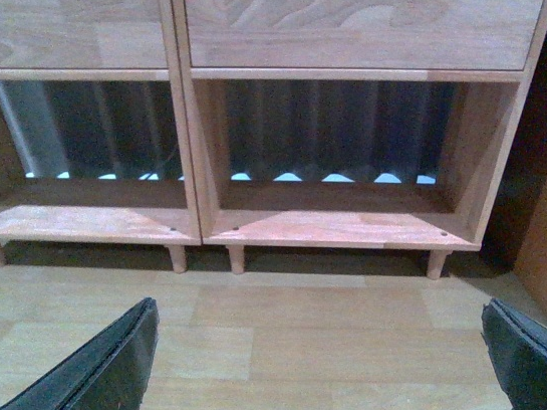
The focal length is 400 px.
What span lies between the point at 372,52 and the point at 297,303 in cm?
50.7

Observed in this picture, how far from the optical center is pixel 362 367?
70.8 centimetres

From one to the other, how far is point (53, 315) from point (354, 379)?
2.045 ft

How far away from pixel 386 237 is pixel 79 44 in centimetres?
67.9

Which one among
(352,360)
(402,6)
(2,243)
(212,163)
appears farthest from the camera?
(2,243)

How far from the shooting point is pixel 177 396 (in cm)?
66.8

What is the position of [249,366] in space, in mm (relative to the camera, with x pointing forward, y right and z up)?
(715, -44, -293)

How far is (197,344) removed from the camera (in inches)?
29.92

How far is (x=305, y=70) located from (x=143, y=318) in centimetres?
62.2

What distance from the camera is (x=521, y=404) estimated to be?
0.083m

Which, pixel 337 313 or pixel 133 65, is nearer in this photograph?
pixel 133 65

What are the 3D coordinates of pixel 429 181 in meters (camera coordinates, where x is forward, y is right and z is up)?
(1.047, 0.412, 0.062)

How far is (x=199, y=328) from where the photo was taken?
792 millimetres

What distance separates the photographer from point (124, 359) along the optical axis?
82mm

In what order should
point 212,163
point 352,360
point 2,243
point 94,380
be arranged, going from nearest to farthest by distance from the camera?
1. point 94,380
2. point 352,360
3. point 212,163
4. point 2,243

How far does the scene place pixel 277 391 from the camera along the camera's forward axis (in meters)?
0.671

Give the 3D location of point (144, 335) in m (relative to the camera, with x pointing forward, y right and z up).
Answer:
(0.092, -0.030, -0.030)

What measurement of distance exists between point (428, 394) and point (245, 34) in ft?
2.184

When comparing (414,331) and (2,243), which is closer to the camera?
(414,331)

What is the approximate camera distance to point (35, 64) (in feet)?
2.251

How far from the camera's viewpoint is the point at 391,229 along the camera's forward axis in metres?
0.875

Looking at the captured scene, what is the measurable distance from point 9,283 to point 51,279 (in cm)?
9.3

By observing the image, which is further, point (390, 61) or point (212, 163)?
point (212, 163)
